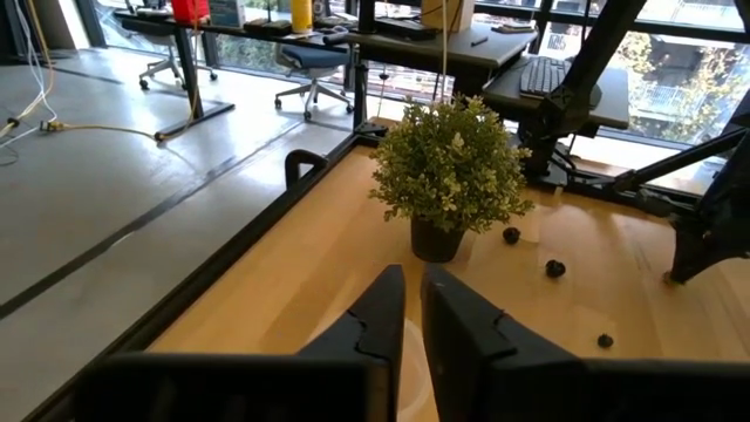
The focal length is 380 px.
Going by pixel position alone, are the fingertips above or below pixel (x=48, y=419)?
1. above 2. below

1

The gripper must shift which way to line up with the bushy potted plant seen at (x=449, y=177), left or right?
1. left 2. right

2

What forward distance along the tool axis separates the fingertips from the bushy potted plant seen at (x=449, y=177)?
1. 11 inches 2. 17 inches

1

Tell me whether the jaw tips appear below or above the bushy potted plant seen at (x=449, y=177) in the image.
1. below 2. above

1

